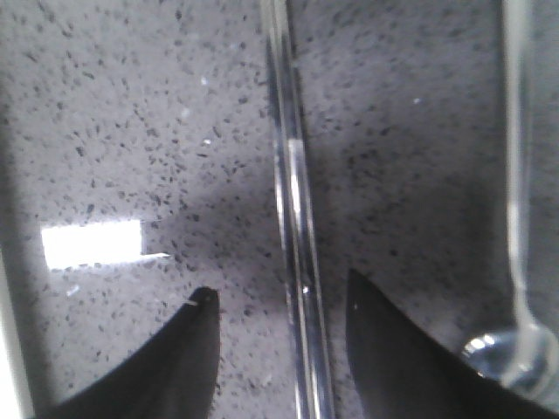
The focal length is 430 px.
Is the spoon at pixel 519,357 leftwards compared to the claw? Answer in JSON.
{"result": false}
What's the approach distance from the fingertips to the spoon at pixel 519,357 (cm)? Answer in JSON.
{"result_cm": 2.9}
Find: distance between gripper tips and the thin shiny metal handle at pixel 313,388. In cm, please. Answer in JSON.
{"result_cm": 5.6}
